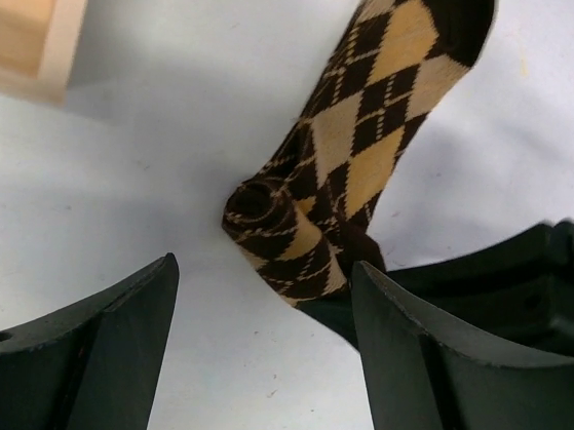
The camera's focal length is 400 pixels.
which one closer to camera, pixel [355, 412] or pixel [66, 225]? Answer: Pixel [66, 225].
Checking: how far is pixel [405, 422] from my camera right now? Answer: 3.4 inches.
What distance is pixel [435, 304] from the camera at? Answer: 7.0 inches.
How far does pixel [405, 422] sit from pixel [435, 304]? Answer: 4.0 inches.
Pixel [270, 220] is how far from the camera? Answer: 6.9 inches.
How far off is pixel [492, 2] from whoever took this picture? Answer: 9.0 inches.
is pixel [428, 242] further away than 7 inches from cam
Yes or no? Answer: Yes.
